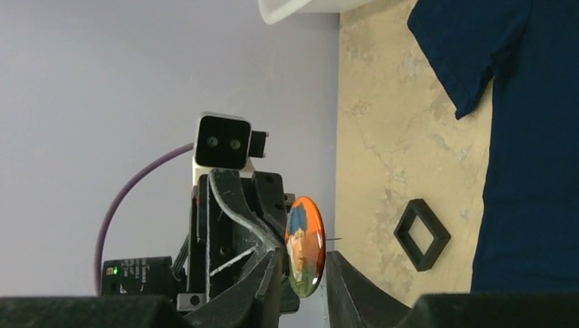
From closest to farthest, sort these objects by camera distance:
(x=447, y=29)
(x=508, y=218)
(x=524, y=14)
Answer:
(x=524, y=14), (x=508, y=218), (x=447, y=29)

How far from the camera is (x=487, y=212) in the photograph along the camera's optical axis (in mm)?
392

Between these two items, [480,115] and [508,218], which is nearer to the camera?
[508,218]

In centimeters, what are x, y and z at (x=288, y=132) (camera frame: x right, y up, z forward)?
(-0.2, 6.0, 72.4)

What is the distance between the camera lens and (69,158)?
2.043 ft

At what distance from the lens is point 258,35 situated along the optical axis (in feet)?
2.22

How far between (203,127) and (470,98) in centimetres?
28.6

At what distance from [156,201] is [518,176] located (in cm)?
56.1

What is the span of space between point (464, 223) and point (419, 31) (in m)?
0.25

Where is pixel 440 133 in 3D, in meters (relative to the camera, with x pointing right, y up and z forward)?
(0.189, 0.038, 0.459)

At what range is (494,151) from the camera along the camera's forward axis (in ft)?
1.24

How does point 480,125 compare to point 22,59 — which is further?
point 22,59

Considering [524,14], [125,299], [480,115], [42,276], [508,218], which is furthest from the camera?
[42,276]

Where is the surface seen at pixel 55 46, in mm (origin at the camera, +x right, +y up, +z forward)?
(-358, 180, 589)

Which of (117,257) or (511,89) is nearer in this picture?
(511,89)

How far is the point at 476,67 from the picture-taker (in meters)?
0.39

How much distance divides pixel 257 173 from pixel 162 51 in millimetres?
443

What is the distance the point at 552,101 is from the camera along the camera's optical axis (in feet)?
1.04

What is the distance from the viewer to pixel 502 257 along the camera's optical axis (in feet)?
1.24

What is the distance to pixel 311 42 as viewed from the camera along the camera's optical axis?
708mm

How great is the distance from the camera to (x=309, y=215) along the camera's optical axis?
6.26 inches

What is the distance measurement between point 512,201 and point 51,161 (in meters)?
0.66

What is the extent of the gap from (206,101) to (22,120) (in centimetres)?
27.9
